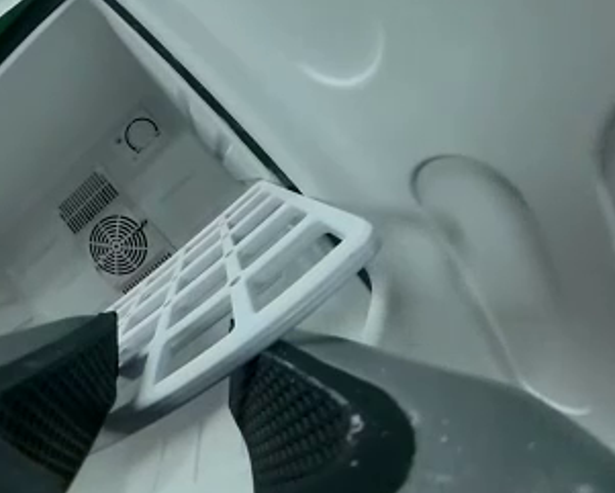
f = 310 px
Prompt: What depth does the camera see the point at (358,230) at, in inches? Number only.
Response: 4.2

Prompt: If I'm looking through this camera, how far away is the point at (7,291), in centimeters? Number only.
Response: 29.0

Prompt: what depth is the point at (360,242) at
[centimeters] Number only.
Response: 10.2

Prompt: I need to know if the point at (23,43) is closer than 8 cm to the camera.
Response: no

